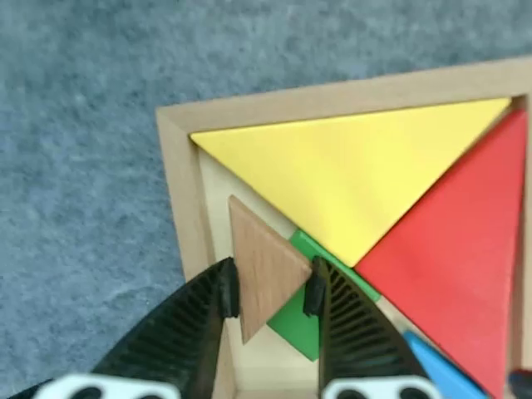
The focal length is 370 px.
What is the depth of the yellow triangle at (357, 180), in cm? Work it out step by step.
Actual size ≈ 4.4 cm
Edge pixels: (350, 116), (365, 253)
Size in pixels = √((365 − 350)² + (253 − 116)²) = 138 px
Distance from the camera = focal length × actual size / size in pixels = 370 × 4.4 / 138 = 11.8 cm
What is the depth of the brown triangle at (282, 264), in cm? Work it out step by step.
Actual size ≈ 2.2 cm
Edge pixels: (237, 269), (308, 262)
Size in pixels = √((308 − 237)² + (269 − 262)²) = 71 px
Distance from the camera = focal length × actual size / size in pixels = 370 × 2.2 / 71 = 11.5 cm
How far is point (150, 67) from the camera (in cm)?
12.8
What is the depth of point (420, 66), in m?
0.116
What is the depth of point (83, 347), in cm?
15.8
